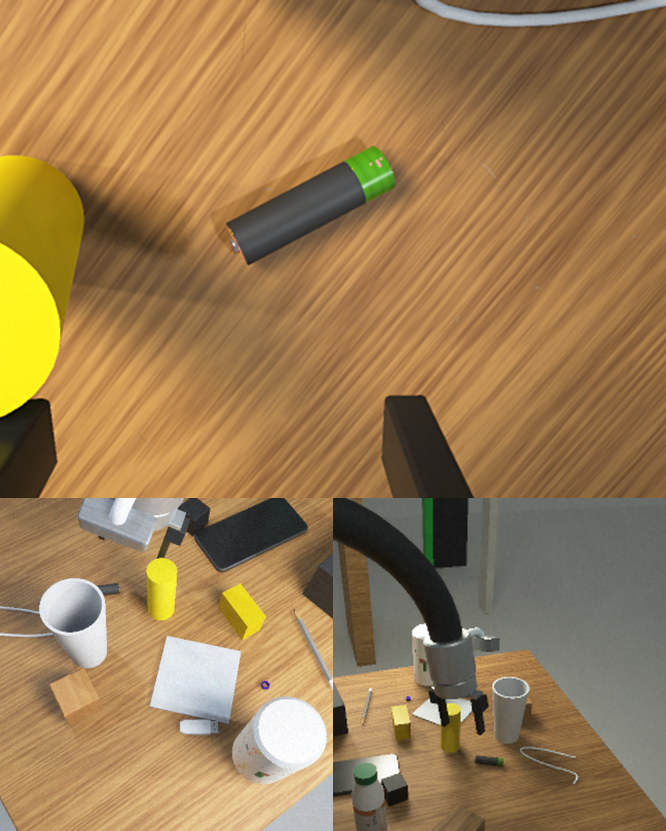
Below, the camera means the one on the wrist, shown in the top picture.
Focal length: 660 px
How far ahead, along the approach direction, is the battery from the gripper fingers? 73 mm
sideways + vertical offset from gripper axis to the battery 22 mm right, then 30 mm up
